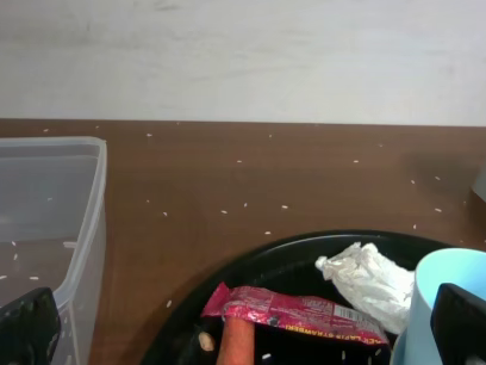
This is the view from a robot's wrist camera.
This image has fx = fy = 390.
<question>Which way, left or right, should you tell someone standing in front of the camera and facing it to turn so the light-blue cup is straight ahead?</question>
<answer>Left.</answer>
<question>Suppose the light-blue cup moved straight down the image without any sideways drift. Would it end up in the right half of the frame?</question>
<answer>Yes.</answer>
